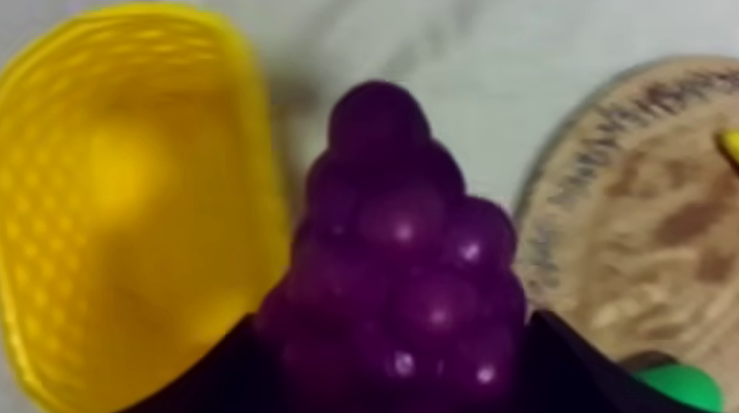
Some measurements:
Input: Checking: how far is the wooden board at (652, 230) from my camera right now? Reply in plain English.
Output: I'd estimate 35.4 centimeters.
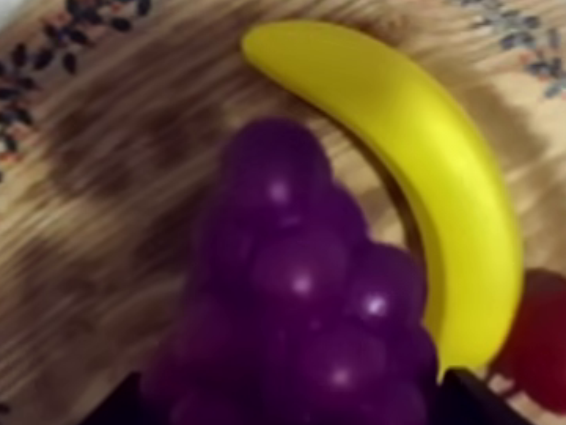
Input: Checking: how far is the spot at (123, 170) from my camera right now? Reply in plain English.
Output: I'd estimate 23.0 centimeters.
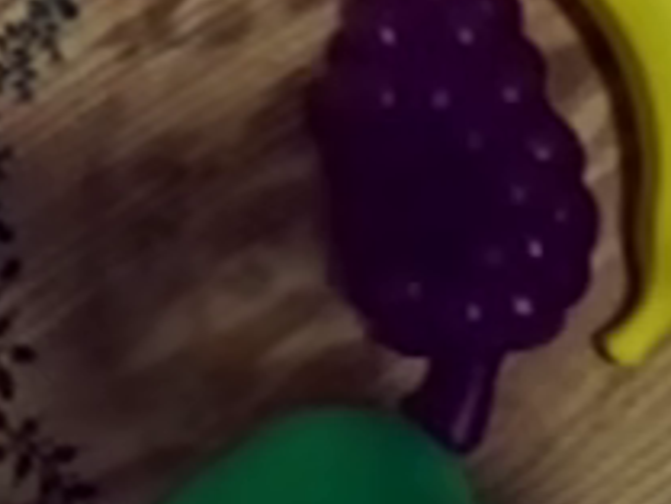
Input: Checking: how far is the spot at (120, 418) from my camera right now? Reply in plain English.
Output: I'd estimate 36.2 centimeters.
